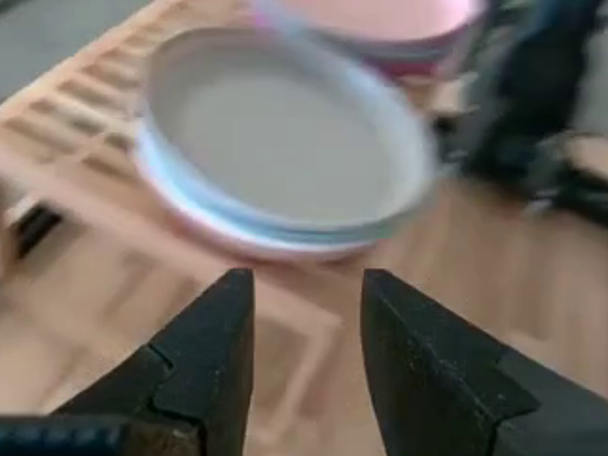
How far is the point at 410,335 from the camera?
3.25 inches

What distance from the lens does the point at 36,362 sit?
1.468 feet

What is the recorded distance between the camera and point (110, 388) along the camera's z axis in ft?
0.205

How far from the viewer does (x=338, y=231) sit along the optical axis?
1.062 ft

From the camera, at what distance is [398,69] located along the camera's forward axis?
475 mm

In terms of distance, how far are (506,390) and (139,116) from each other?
0.301m

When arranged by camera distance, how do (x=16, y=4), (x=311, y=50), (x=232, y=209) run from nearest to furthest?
1. (x=232, y=209)
2. (x=311, y=50)
3. (x=16, y=4)

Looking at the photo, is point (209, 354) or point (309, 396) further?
point (309, 396)

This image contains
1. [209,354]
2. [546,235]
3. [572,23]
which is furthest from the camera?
[546,235]

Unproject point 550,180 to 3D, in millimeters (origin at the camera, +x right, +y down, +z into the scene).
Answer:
(279, -55, 717)

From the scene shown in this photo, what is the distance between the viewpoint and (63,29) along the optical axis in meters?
2.225

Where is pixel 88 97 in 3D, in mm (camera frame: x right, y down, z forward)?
(-148, -90, 406)

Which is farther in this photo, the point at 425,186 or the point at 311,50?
the point at 311,50

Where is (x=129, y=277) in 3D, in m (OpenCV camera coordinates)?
(-0.150, 0.042, 0.519)

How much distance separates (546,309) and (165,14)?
448mm

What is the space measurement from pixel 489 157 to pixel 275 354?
0.373 meters

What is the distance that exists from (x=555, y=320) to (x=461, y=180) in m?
0.193

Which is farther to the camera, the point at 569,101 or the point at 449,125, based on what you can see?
the point at 449,125

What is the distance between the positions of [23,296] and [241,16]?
29.7cm

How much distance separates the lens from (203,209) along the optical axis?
320 mm

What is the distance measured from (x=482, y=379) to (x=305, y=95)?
1.200 feet

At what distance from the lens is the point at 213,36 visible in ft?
1.319

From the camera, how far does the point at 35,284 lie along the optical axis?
1.599 feet
